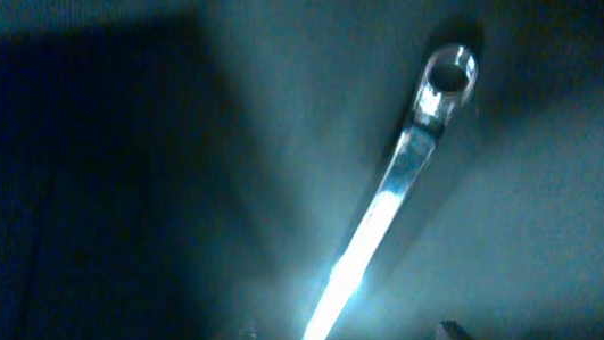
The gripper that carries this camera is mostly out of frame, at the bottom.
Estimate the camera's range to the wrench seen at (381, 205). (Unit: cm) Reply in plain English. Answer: It's roughly 12.3 cm from the lens.
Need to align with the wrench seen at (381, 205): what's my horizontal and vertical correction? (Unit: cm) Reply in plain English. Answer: Correction is 1.2 cm to the right and 1.9 cm up.
